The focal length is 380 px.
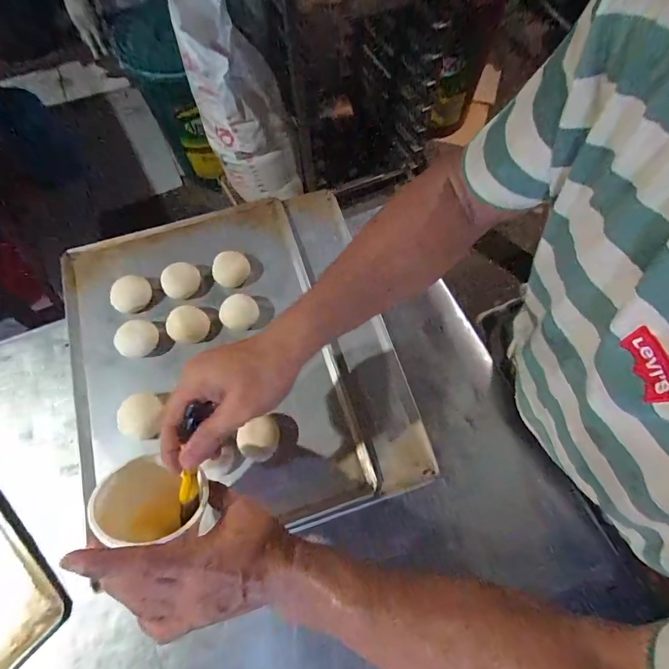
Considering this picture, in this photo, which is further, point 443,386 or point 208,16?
point 208,16

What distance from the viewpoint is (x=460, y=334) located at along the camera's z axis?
521 mm

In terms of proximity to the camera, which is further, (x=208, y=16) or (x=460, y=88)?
(x=460, y=88)

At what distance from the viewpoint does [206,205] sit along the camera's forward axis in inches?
67.89

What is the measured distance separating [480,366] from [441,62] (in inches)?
49.09

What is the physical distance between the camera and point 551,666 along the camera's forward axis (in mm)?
242

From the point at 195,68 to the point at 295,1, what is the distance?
1.108 feet

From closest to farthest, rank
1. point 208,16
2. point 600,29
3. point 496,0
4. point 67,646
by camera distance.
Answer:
point 600,29 < point 67,646 < point 208,16 < point 496,0

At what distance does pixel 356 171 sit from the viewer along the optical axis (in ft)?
5.21

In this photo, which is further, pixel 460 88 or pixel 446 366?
pixel 460 88

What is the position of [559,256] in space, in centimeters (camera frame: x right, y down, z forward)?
(17.7, -6.1, 29.6)

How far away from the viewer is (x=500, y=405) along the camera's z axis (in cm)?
47.6

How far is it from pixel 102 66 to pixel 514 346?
256.3 centimetres

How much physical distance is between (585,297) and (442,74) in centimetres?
138.2

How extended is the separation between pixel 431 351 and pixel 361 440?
154mm

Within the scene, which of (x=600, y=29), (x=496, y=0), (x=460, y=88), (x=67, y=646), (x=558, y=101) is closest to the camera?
(x=600, y=29)

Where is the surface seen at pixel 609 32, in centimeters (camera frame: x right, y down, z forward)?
(15.3, -16.8, 21.0)

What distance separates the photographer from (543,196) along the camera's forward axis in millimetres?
306

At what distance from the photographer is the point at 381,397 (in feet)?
1.61

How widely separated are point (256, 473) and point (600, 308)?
377mm

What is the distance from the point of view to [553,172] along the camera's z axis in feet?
0.92

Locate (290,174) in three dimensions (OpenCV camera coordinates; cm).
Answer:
(-16.9, -61.1, 144.5)

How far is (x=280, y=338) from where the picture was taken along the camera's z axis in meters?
0.33
